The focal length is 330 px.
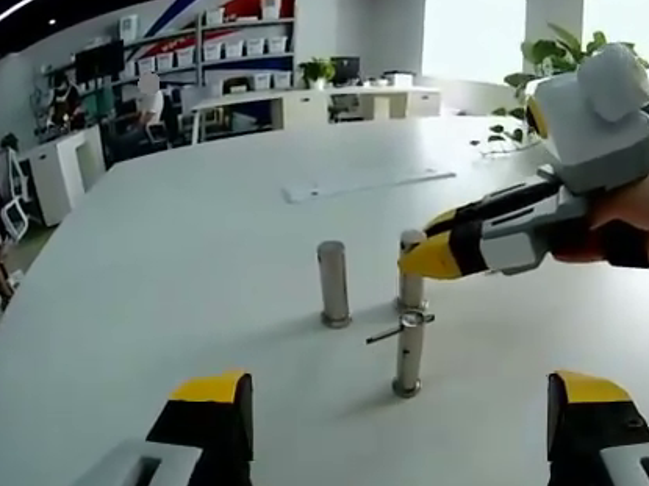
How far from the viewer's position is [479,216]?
210 mm

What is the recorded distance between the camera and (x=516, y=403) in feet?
0.543

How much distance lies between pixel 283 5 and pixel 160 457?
573.1 cm

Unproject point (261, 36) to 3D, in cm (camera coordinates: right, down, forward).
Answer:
(-110.8, -309.4, 430.5)

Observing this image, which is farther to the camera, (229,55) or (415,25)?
(229,55)

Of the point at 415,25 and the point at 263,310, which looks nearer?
the point at 263,310

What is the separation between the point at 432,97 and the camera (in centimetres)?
299.9

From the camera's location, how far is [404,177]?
0.546 meters

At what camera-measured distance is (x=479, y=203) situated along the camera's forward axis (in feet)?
0.710

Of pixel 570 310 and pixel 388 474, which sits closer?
pixel 388 474

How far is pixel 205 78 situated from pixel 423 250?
16.857 feet

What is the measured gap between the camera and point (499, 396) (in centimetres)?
17.4

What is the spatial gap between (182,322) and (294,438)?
14.8 cm

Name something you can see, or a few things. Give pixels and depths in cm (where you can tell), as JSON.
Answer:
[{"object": "cotter pin", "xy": [387, 335]}, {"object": "white power strip", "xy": [365, 180], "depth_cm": 54.3}]

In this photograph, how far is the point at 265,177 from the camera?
59.0 cm

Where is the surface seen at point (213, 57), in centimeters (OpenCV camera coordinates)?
(-179.7, -270.3, 420.7)

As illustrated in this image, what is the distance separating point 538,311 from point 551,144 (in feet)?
0.515

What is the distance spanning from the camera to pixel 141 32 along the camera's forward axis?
3.900m
